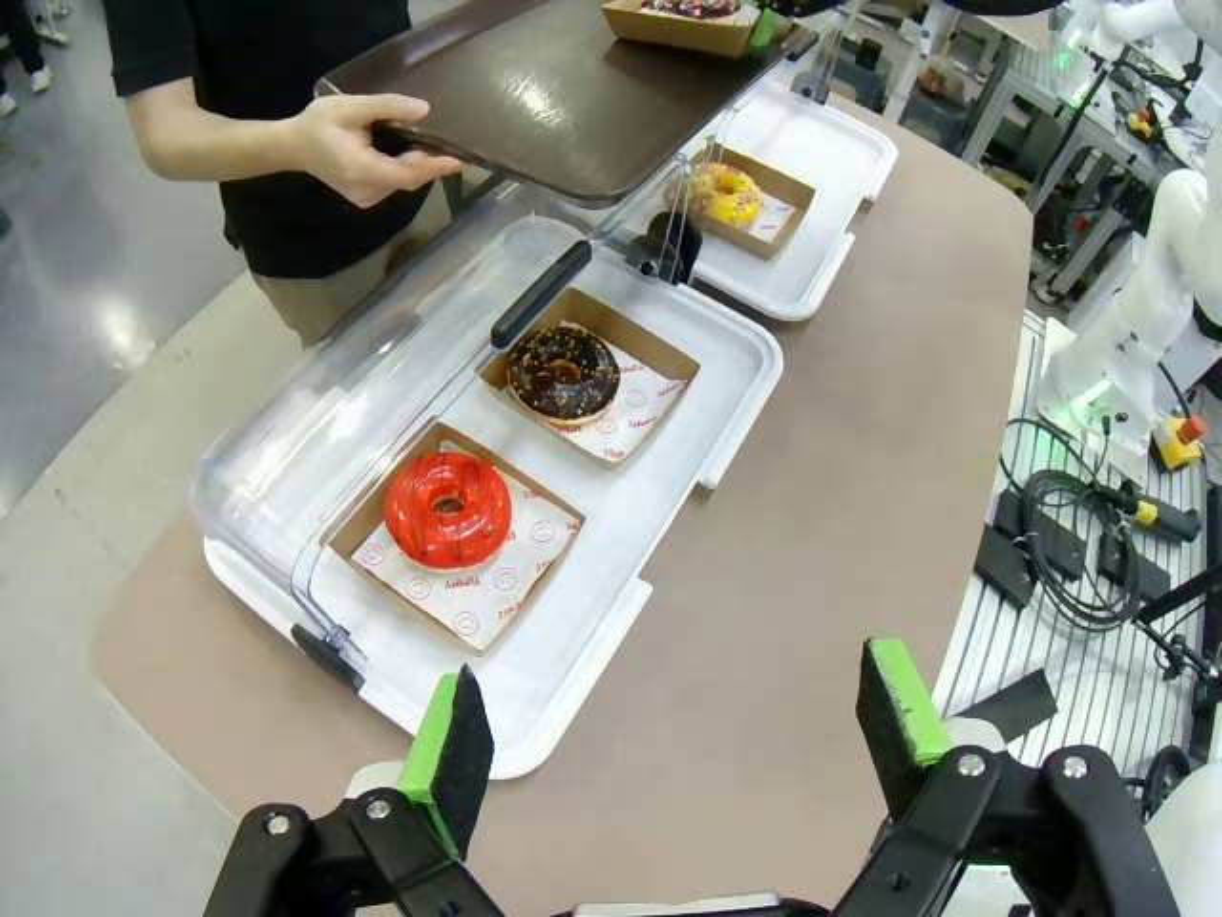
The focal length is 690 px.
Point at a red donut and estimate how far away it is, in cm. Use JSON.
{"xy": [447, 501], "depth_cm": 49.6}
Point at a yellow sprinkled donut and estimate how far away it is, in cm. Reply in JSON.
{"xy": [728, 195], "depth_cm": 71.0}
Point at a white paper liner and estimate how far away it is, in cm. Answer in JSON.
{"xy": [472, 602], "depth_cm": 48.4}
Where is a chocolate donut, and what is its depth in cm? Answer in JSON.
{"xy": [562, 367], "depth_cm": 56.9}
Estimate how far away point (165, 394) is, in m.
1.505
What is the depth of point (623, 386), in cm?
59.0
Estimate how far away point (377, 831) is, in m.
0.088
